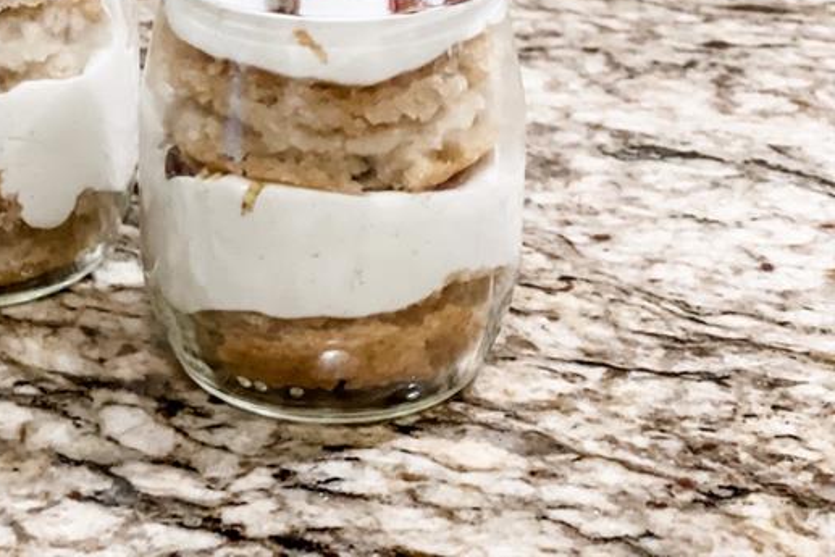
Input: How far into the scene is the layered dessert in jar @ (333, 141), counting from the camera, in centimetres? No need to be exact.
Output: Roughly 50 cm
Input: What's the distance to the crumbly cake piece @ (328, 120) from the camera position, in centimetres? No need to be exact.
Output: Roughly 50 cm
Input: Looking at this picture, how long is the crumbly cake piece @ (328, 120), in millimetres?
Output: Roughly 58 mm
